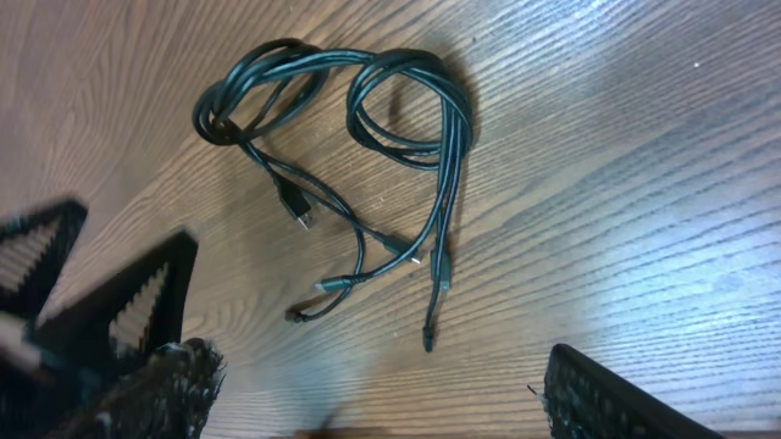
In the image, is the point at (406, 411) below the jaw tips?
yes
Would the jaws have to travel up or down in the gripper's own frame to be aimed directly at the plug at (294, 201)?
down
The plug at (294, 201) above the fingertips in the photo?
yes
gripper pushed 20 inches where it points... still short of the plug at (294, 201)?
no
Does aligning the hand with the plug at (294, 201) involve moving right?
no
